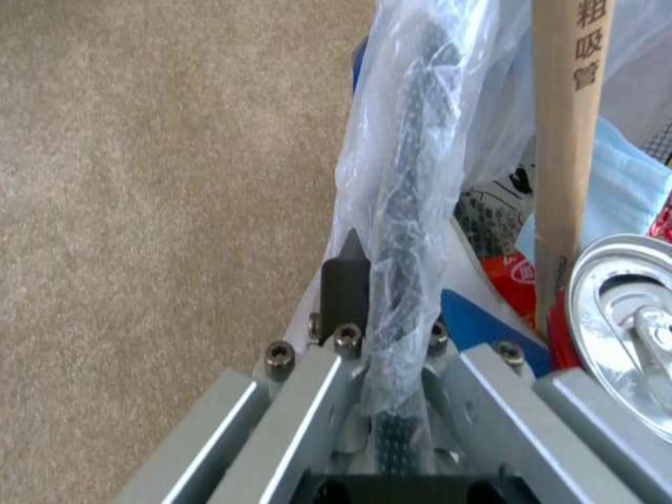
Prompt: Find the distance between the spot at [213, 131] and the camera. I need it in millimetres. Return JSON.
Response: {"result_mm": 469}

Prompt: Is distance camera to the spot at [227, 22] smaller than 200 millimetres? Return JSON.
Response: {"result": false}

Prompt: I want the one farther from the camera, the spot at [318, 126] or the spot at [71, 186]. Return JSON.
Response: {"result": "spot at [318, 126]"}

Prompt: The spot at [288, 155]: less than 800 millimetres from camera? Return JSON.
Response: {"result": true}

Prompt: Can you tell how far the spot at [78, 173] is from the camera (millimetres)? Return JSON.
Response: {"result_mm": 418}

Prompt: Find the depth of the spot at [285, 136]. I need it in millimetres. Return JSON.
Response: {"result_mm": 491}

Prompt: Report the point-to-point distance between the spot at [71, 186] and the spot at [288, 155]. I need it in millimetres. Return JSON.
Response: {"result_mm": 270}

